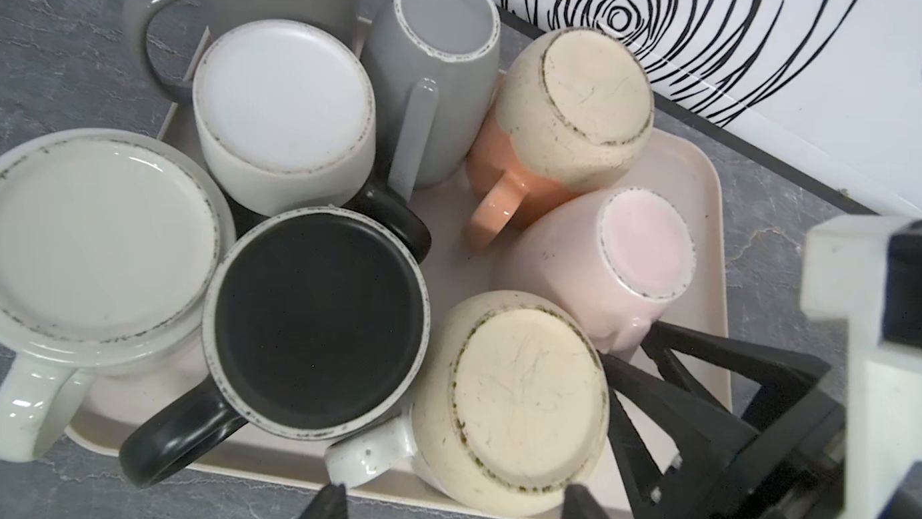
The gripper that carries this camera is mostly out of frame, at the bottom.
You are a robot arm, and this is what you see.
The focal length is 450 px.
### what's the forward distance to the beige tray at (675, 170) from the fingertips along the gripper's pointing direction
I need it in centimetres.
28.6 centimetres

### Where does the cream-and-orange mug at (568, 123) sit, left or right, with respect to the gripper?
right

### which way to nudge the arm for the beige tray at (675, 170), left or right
right

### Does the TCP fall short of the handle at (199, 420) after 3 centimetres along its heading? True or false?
true

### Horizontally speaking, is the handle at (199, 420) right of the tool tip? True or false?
false

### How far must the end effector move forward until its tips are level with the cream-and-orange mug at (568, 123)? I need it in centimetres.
16.6 centimetres

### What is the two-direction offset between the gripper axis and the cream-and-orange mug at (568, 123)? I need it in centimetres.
6.0 centimetres right; 3.9 centimetres up

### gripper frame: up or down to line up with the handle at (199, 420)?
down

